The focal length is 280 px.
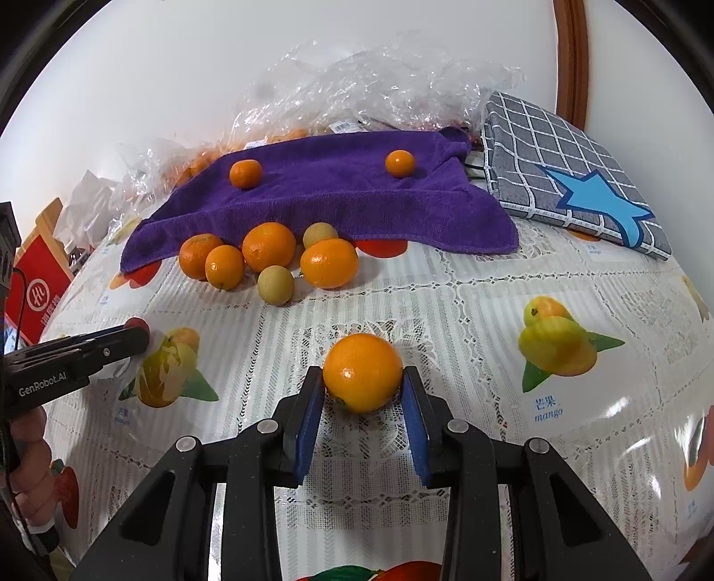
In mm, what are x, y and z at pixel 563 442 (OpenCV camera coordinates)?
(96, 66, 92)

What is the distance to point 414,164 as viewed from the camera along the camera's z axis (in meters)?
0.261

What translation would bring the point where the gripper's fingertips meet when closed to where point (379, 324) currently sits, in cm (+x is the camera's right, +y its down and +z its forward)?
(0.9, -2.5, 2.7)

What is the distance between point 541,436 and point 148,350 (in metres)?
0.250

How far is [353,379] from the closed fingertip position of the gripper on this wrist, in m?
0.027

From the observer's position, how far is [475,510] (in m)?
0.043

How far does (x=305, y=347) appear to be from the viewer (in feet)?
0.494

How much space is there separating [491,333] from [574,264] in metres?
0.110

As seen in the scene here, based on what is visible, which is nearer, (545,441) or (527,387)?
(545,441)

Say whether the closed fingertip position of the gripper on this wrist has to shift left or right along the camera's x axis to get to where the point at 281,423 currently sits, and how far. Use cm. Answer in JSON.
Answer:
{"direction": "left", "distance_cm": 2.6}

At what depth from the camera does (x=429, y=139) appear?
305 millimetres

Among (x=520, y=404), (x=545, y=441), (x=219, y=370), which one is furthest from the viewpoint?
(x=219, y=370)

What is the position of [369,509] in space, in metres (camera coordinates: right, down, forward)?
(0.003, 0.084, 0.090)

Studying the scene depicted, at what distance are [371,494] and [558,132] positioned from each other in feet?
1.596

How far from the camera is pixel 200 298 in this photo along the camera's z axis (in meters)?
0.189

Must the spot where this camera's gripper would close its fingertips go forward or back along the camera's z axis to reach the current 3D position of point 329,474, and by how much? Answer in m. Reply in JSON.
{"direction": "back", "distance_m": 0.028}

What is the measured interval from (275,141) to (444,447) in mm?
460

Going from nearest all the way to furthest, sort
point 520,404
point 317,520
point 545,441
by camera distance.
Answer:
point 545,441, point 317,520, point 520,404

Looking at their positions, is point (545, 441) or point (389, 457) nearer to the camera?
point (545, 441)

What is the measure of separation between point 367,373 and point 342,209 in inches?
5.28

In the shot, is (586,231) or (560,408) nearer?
(560,408)

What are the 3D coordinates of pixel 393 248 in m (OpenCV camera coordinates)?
(0.024, -0.042, 0.202)

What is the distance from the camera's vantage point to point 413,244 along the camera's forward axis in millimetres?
204

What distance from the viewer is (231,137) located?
1.319 feet

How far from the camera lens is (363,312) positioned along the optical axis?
0.533ft

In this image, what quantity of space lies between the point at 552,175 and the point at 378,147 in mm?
227

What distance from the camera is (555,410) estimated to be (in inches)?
4.09
